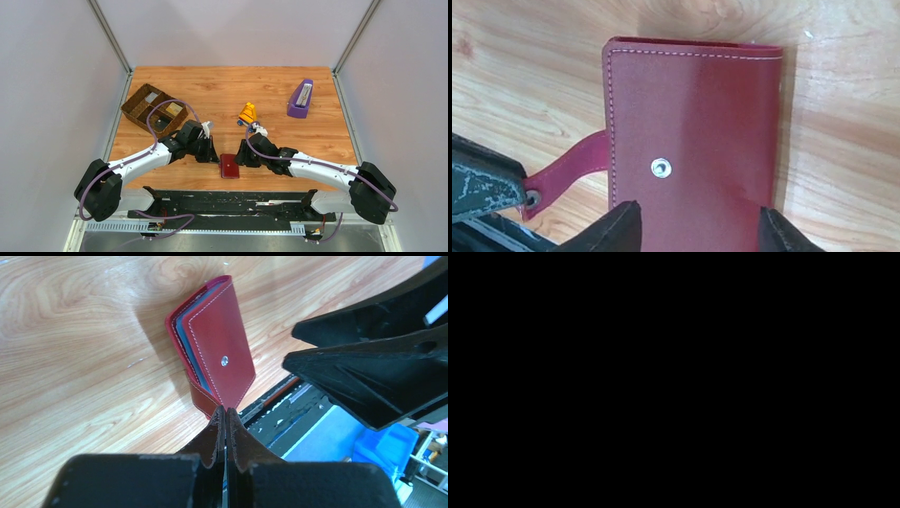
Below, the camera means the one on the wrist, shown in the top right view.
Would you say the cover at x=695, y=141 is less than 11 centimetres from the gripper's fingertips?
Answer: Yes.
